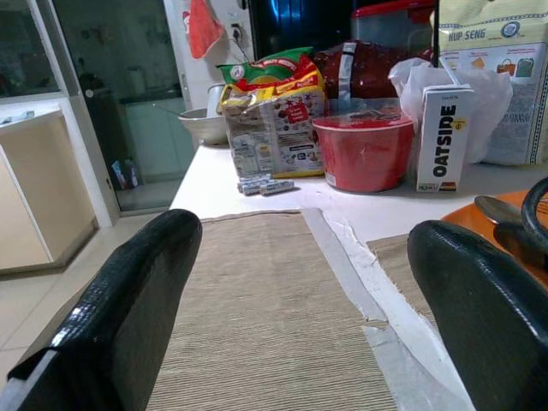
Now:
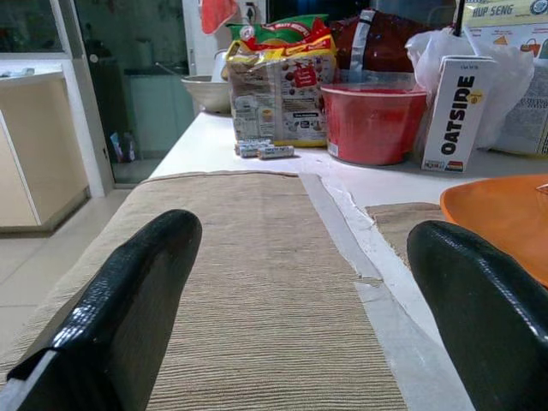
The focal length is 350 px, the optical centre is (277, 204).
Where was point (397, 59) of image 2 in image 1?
[382, 86]
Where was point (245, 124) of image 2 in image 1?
[244, 161]
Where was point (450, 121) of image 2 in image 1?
[438, 146]
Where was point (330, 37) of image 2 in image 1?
[316, 72]
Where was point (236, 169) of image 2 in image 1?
[242, 212]
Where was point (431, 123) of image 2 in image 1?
[421, 150]
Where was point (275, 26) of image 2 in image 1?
[263, 63]
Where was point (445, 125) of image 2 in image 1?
[434, 150]
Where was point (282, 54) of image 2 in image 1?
[273, 93]
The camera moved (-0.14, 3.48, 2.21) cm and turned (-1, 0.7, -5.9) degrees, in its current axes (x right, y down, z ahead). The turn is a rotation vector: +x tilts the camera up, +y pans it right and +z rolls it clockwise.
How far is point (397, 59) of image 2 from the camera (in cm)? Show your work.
Same point in image 1: (382, 86)
Lens distortion: small
With the camera's turn undone = (382, 86) rotated by (1, -0.7, 5.9) degrees = (390, 91)
Shift in y = 91 - 59 = 32 px
Pixels from centre = 91 - 204 = -113 px
Depth = (focal length * move down - pixels from centre * move ahead) / shift = (350 * 3.48 - (-113) * 2.21) / 32 = (1218 - (-249.73)) / 32 = 1467.73 / 32 = 45.9 cm
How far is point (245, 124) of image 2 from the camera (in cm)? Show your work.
Same point in image 1: (244, 161)
Lens distortion: small
With the camera's turn undone = (244, 161) rotated by (1, -0.7, 5.9) degrees = (245, 151)
Shift in y = 151 - 124 = 27 px
Pixels from centre = 151 - 204 = -53 px
Depth = (focal length * move down - pixels from centre * move ahead) / shift = (350 * 3.48 - (-53) * 2.21) / 27 = (1218 - (-117.13)) / 27 = 1335.13 / 27 = 49.4 cm
